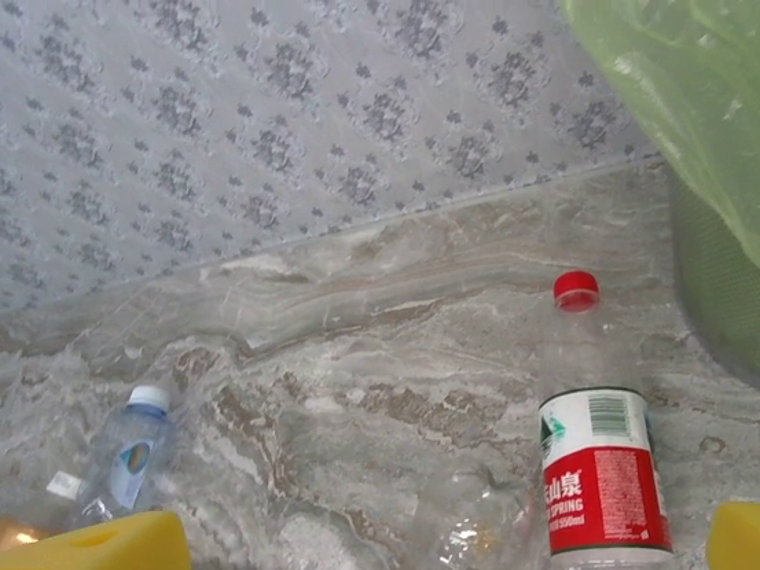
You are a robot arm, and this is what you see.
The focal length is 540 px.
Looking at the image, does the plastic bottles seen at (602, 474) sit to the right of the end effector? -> Yes.
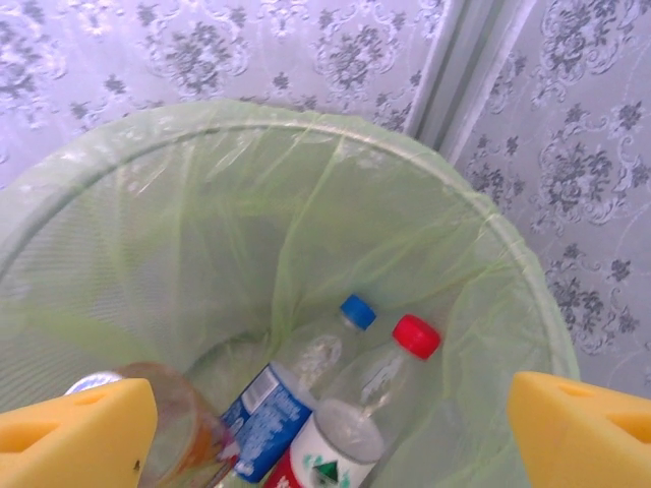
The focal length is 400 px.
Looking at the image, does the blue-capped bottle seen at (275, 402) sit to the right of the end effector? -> No.
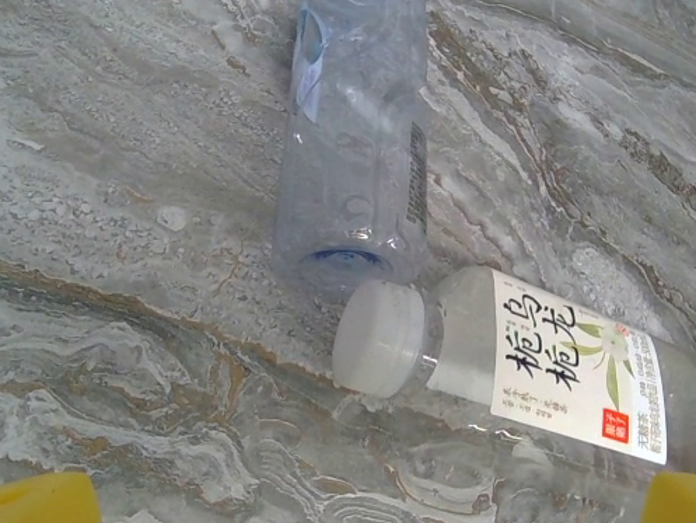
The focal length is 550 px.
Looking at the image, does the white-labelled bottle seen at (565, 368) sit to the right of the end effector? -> Yes.
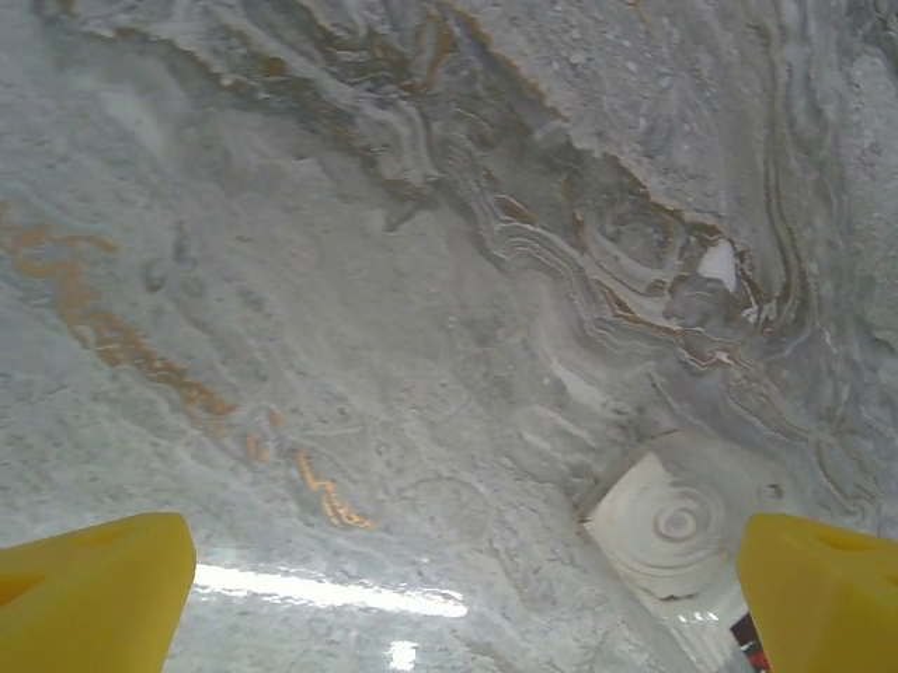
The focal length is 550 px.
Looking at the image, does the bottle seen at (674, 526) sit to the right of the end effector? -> Yes.
